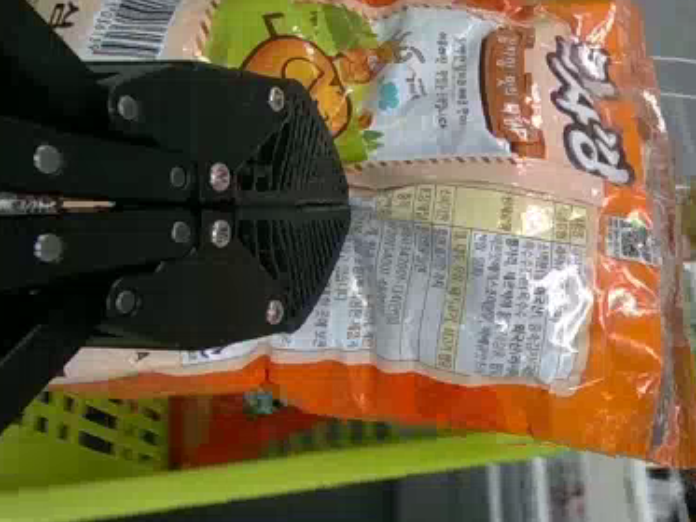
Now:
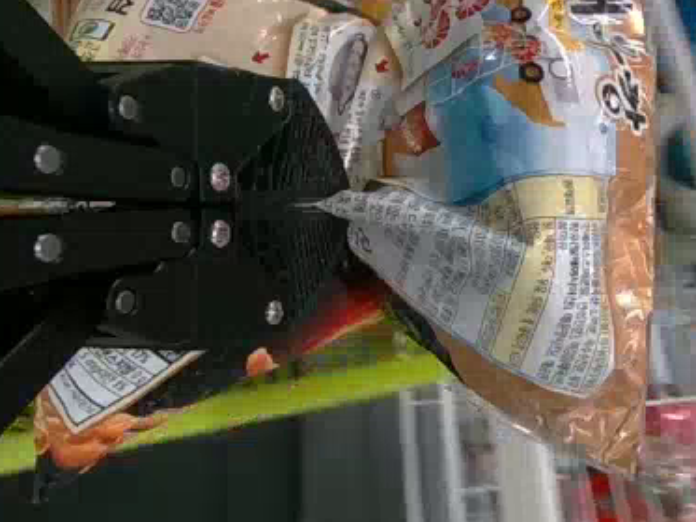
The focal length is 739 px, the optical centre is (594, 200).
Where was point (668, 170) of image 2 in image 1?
out of view
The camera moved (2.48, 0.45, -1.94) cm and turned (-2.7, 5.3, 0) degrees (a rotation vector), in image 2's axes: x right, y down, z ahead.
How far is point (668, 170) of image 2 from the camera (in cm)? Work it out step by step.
In image 1: out of view, so can't triangulate
Depth by eye ~ 52.1 cm
